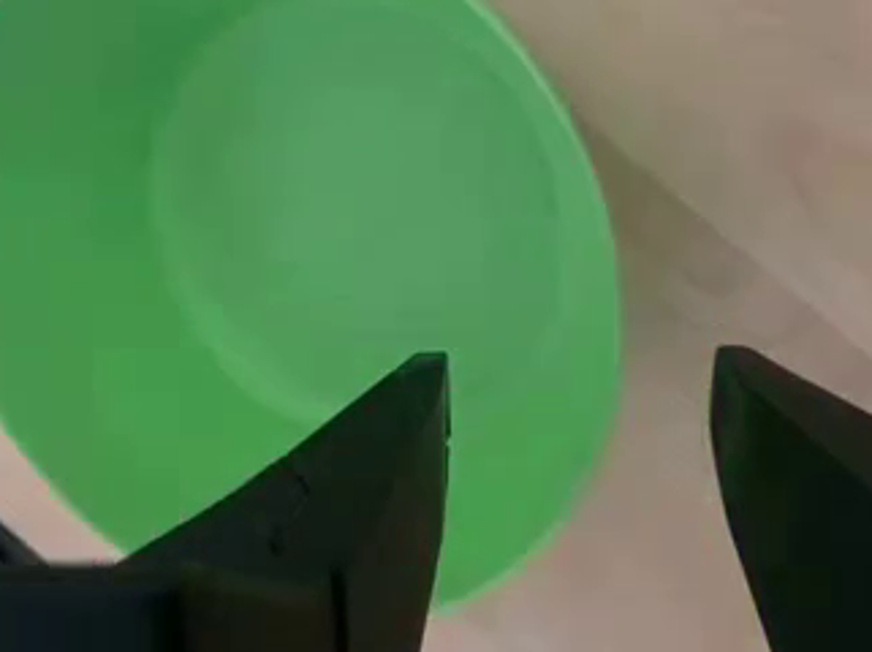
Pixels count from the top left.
does the gripper need to shift left to line up with the bowl at (270, 186)
Return a boolean. True
Quick check: fingertips to the bowl at (270, 186), along the approach axis, how far? Roughly 2.8 inches
